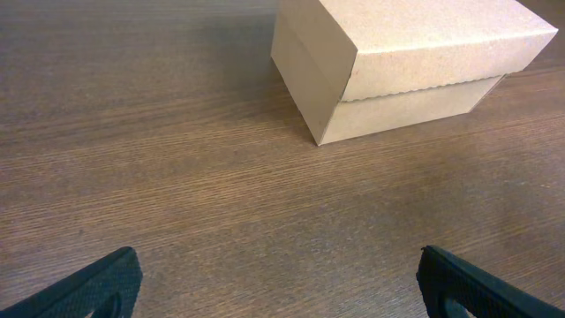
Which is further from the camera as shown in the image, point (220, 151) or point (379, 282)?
point (220, 151)

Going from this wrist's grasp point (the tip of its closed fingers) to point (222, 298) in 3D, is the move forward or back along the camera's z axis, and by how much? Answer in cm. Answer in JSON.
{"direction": "forward", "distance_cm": 8.5}

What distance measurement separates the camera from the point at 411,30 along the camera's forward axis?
198 mm

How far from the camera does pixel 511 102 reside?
344mm

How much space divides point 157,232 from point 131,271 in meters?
0.113

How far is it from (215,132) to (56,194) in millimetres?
123

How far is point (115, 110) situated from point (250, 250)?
0.169 m

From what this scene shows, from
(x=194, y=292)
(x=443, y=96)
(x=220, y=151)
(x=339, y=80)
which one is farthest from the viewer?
(x=443, y=96)

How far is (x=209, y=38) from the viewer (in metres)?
0.323

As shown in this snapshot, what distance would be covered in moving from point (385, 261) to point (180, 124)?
0.199 meters

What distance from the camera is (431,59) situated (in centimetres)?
20.5

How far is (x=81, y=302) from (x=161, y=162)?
167 millimetres

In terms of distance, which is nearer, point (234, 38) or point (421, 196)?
point (421, 196)

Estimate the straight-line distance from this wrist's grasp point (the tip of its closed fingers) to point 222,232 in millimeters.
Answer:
117

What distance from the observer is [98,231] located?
190 millimetres

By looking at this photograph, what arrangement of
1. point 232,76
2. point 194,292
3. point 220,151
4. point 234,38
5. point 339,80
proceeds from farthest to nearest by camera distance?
point 234,38, point 232,76, point 220,151, point 339,80, point 194,292

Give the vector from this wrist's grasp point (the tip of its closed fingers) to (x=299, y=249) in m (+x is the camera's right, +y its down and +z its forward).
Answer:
(0.013, 0.030, 0.110)

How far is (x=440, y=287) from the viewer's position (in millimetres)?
84

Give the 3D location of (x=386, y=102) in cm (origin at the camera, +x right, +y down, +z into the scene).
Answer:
(8.5, -4.8, 23.6)

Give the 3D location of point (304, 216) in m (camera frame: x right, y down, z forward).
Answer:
(0.016, 0.044, 0.219)

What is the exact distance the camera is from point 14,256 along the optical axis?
17.5cm

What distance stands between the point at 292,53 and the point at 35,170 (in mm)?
225

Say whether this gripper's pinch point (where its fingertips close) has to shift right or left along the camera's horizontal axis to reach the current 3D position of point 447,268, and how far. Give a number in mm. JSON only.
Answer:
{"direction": "right", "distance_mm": 47}

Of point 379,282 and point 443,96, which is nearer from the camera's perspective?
point 379,282

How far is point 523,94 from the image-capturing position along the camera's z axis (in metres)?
0.359

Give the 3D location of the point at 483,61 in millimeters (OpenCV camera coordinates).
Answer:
(163, -80, 231)

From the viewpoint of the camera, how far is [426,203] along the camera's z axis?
244mm
